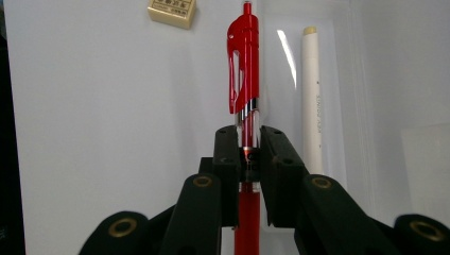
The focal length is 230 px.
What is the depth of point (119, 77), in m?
0.171
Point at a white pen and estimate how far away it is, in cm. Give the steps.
Location: (311, 96)
Endpoints: (302, 100), (319, 100)
Apparent span = 319 - 302 = 17 px
Physical span ~ 1.2 cm
Depth = focal length * physical span / apparent span = 230 * 1.2 / 17 = 16.2 cm
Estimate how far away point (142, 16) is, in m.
0.183
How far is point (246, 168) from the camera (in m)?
0.089
